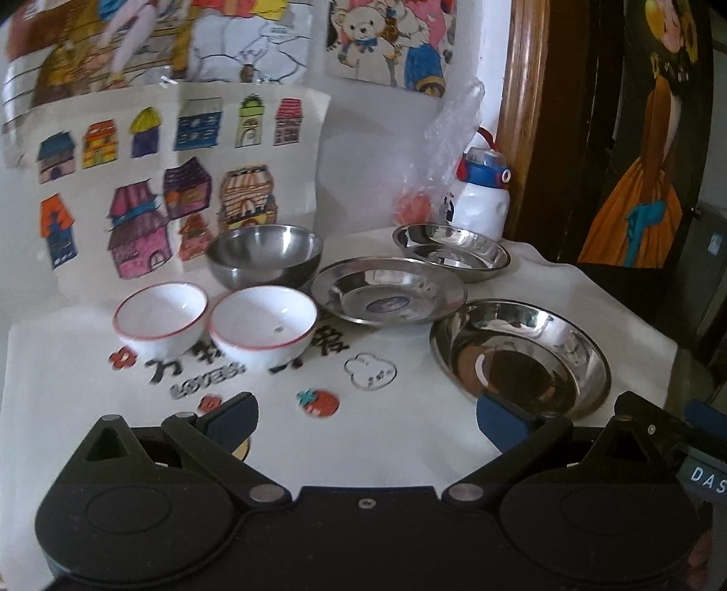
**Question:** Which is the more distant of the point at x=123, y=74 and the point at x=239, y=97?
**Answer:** The point at x=239, y=97 is the more distant one.

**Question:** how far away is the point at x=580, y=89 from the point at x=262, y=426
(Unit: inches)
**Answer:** Looks like 32.9 inches.

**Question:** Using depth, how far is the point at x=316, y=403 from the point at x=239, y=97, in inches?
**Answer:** Roughly 13.6 inches in a straight line.

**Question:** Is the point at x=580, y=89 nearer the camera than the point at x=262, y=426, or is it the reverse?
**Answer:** The point at x=262, y=426 is the nearer one.

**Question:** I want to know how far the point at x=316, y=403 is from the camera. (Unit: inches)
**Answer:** Close to 9.3 inches.

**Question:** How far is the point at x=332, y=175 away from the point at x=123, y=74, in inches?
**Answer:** Just about 12.6 inches.

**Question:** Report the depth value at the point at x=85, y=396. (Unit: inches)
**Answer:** Close to 7.8 inches.

